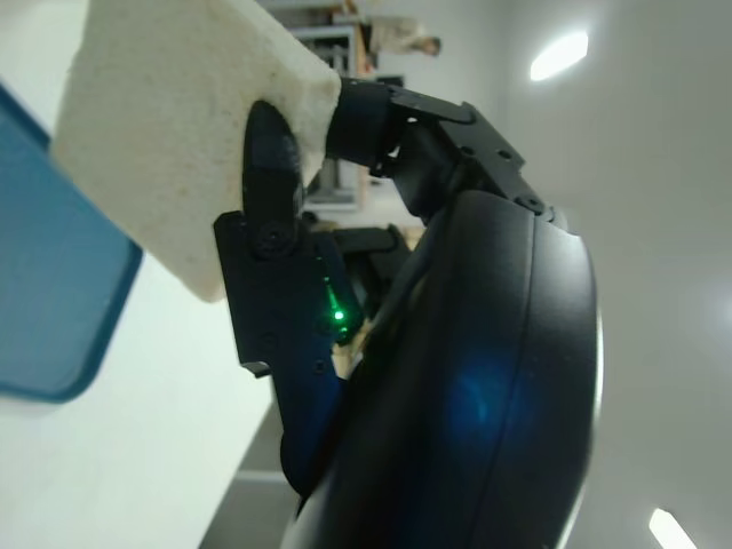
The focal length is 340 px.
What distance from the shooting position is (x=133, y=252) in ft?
1.139

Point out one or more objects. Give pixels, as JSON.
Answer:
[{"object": "bread slice", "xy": [170, 114]}]

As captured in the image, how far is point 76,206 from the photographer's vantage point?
0.282m
